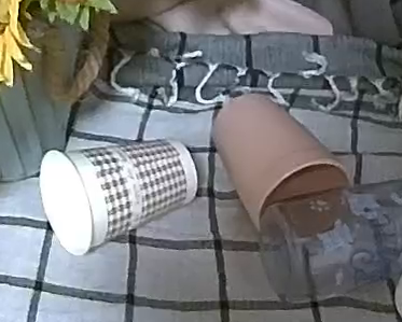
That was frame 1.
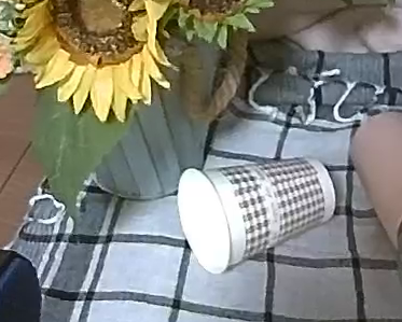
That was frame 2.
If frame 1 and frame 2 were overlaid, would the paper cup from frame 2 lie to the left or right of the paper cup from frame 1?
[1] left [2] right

[2] right

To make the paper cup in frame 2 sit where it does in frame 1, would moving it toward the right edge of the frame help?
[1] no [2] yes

[1] no

